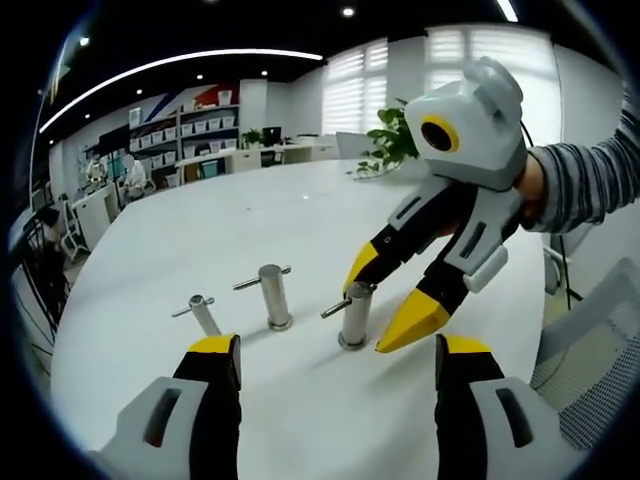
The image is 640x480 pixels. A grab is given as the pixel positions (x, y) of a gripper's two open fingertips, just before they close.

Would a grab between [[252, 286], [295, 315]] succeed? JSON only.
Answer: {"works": true}

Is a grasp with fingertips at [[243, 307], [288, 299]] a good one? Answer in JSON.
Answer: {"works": false, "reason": "finger_hits_object"}

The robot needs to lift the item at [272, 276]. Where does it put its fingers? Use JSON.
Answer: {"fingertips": [[259, 287], [293, 307]]}

